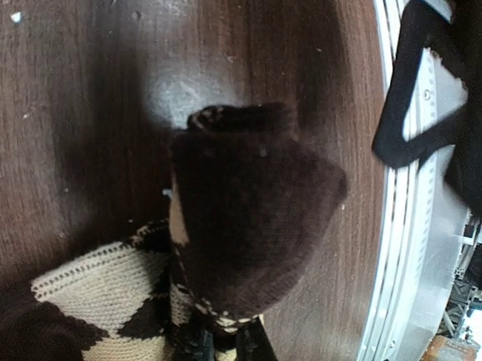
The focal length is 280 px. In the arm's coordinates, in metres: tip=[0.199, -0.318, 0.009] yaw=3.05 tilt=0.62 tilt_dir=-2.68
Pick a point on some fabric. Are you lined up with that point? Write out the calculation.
Fabric: at (178, 291)
Going straight down, the gripper lands at: (209, 300)
Offset right in the picture ≈ -0.021 m
Offset up in the picture ≈ 0.022 m
Picture right, in the arm's axes = (cos(yaw), sin(yaw)) = (cos(3.05), sin(3.05)) = (-0.996, 0.091)
Picture up, in the arm's axes = (-sin(yaw), cos(yaw)) = (-0.091, -0.996)
Move = offset right × picture right + offset up × picture up = -0.021 × (-0.996, 0.091) + 0.022 × (-0.091, -0.996) = (0.019, -0.024) m
New position = tip + move = (0.199, -0.318) + (0.019, -0.024) = (0.218, -0.342) m
Length of the move = √(0.019² + (-0.024)²) = 0.031 m
Lined up (within 0.02 m)? 0.031 ≥ 0.02, so no
